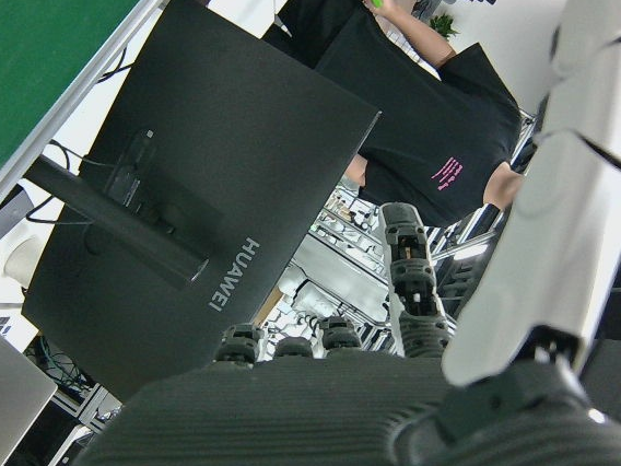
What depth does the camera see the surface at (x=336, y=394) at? approx. 0.088 metres
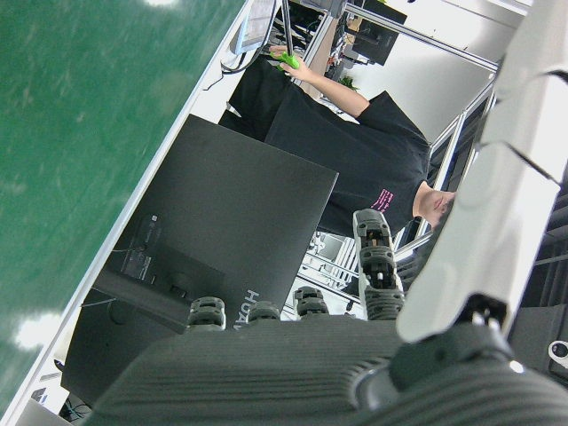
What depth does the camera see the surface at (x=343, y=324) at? approx. 0.096 metres
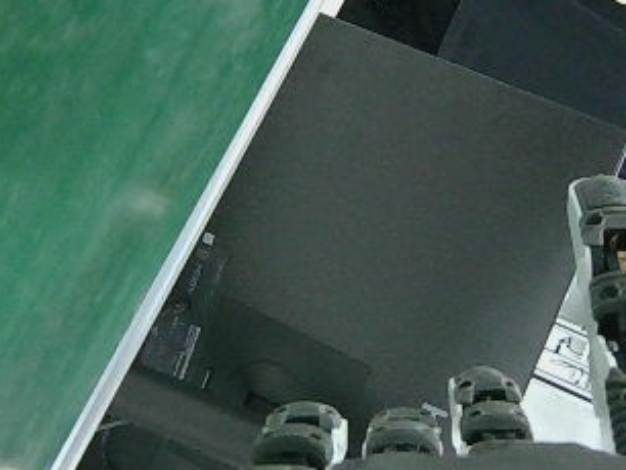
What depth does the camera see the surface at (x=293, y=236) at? approx. 0.658 metres
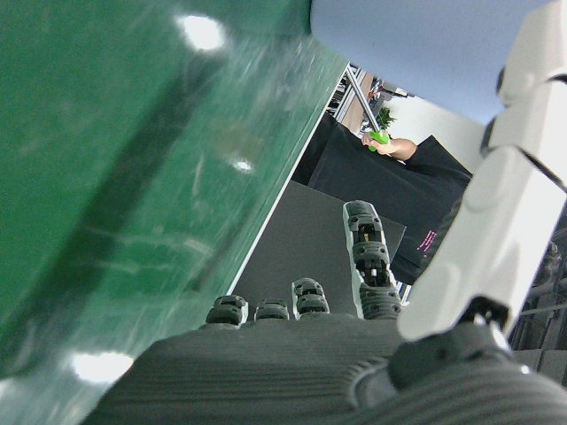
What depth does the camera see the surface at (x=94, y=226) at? approx. 0.100 metres
